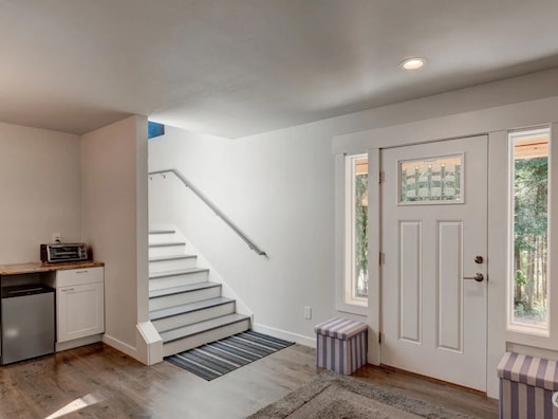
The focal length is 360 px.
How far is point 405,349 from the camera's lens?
10.2 feet

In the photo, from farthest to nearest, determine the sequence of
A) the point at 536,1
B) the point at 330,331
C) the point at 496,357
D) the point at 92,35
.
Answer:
the point at 330,331 → the point at 496,357 → the point at 92,35 → the point at 536,1

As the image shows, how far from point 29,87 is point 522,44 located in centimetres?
336

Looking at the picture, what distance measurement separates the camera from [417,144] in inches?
119

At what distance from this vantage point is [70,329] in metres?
3.78

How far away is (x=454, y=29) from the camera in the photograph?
1.86 metres

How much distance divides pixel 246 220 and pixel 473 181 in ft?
8.37

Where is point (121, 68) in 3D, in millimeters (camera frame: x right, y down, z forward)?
(-1029, -923, 2435)

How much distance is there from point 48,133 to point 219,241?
230 cm

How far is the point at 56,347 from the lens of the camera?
3756 mm

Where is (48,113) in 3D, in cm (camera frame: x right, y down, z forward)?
(-218, -90, 355)

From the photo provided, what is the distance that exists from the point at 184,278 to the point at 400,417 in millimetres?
3057

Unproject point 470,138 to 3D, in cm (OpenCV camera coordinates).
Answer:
(148, -55, 274)

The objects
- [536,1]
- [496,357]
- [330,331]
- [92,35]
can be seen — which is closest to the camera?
[536,1]

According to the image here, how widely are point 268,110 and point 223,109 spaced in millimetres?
409

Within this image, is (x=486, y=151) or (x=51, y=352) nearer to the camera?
(x=486, y=151)

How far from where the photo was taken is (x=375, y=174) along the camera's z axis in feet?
10.7

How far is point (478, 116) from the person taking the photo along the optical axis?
105 inches

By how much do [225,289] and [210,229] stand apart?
32.3 inches

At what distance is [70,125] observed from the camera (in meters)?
4.00

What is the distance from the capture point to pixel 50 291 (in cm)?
371

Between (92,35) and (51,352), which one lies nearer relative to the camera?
(92,35)
